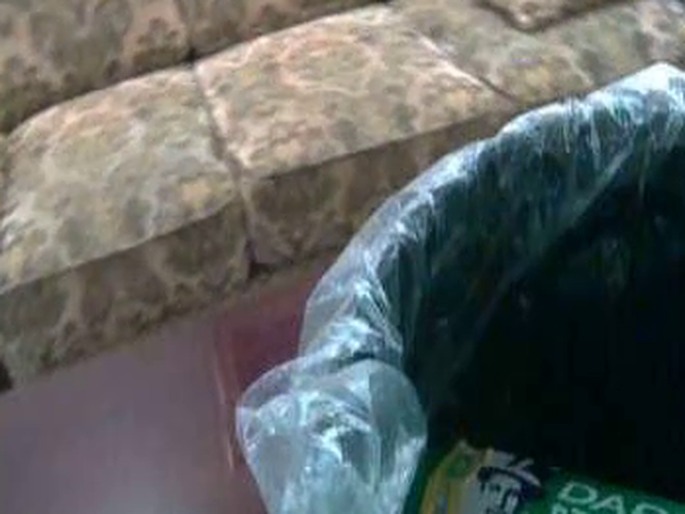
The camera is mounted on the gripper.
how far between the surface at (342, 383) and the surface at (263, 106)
130.5 cm.
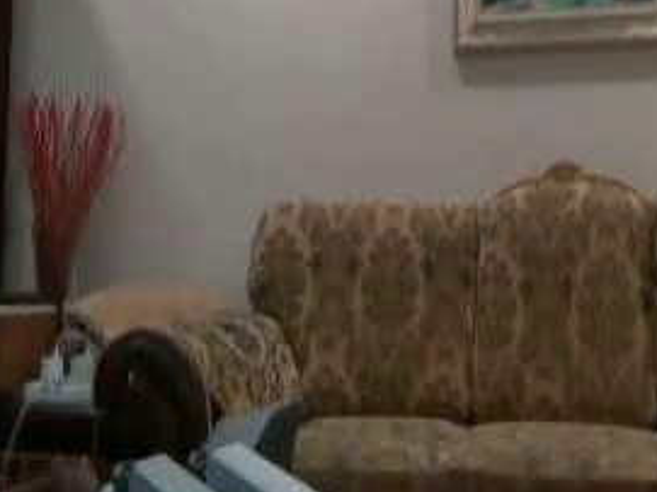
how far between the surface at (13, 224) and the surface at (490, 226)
199.6 cm.
